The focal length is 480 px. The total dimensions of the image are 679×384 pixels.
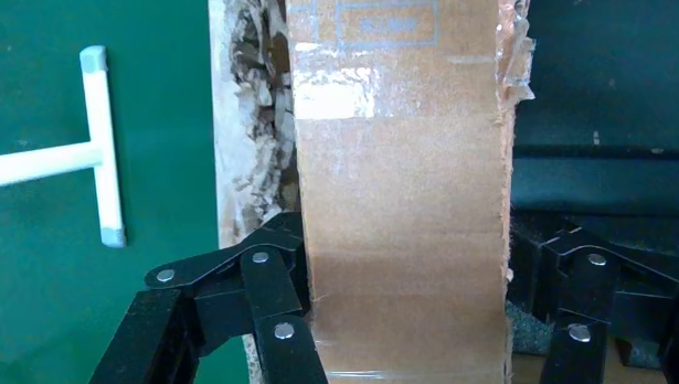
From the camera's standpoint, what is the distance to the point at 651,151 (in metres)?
0.335

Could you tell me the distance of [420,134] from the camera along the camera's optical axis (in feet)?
0.373

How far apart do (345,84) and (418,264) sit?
4.9 centimetres

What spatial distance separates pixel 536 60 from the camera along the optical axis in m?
0.348

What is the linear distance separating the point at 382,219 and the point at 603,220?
0.909 ft

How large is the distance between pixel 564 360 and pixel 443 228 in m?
0.044

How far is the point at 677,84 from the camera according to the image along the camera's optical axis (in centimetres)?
32.2

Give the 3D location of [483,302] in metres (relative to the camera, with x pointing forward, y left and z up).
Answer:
(0.124, -0.038, -0.029)

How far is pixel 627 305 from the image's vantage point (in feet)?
0.357

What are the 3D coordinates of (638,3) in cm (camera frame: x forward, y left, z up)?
(31.7, -20.9, 13.1)

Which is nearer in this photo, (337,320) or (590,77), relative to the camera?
(337,320)

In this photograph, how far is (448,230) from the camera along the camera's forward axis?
12.0 centimetres

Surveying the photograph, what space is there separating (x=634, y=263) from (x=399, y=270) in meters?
0.057

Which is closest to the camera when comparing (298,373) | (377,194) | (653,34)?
(298,373)

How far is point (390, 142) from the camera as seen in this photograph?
11.6cm

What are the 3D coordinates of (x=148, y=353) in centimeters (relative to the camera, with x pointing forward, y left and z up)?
(9.4, 3.6, -3.1)

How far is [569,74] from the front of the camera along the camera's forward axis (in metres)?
0.342

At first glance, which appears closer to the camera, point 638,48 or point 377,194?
point 377,194

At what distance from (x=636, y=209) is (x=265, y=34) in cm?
29.3

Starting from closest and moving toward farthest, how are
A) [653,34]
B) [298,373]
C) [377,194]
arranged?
[298,373] → [377,194] → [653,34]

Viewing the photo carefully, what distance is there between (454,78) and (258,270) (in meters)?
0.065

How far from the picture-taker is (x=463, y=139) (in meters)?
0.112

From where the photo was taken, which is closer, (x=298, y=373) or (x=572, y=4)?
(x=298, y=373)
